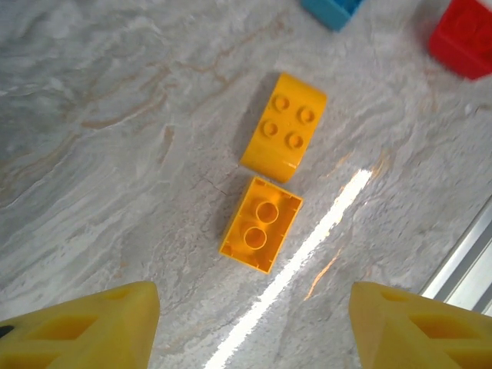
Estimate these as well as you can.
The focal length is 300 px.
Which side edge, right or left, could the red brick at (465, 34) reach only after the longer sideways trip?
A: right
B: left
B
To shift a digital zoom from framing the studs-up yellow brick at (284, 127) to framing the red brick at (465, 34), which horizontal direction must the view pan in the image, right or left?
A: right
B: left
A
